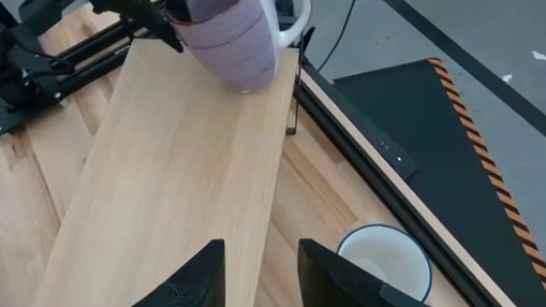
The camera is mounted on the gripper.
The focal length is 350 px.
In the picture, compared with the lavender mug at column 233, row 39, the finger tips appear lower.
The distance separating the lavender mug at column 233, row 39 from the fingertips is 228 millimetres.
